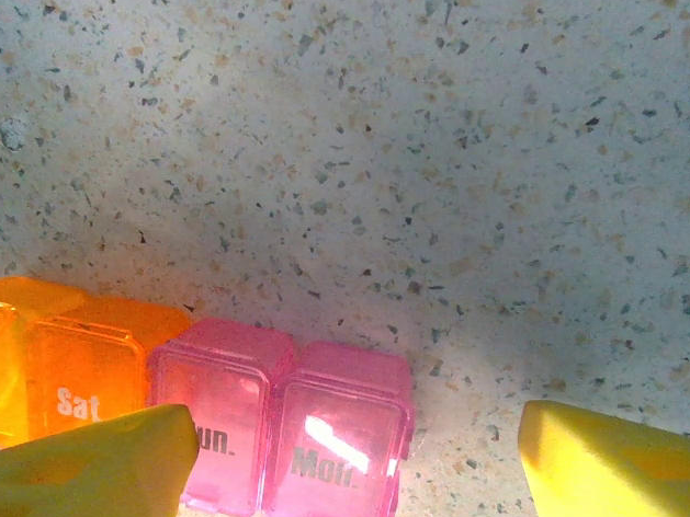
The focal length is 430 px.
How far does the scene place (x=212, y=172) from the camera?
0.104m

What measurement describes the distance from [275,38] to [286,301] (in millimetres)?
61

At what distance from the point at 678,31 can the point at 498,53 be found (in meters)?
0.033

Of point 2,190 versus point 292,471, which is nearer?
point 292,471

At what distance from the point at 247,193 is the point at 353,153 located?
27 millimetres

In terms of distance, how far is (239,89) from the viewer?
0.098 m

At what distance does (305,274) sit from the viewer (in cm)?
10.5

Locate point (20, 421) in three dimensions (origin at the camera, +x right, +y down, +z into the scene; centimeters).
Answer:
(-7.8, 3.9, 10.2)

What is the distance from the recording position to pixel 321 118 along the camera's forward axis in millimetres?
97

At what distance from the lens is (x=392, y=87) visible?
0.304ft

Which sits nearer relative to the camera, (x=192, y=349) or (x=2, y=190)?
(x=192, y=349)

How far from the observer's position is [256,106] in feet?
0.323

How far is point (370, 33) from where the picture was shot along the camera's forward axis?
91 millimetres

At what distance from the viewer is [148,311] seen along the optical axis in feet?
0.356

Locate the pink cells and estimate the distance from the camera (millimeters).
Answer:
(281, 413), 89 millimeters

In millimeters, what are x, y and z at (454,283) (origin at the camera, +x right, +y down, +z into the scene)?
(25, 6, 99)

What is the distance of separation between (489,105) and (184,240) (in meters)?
0.078
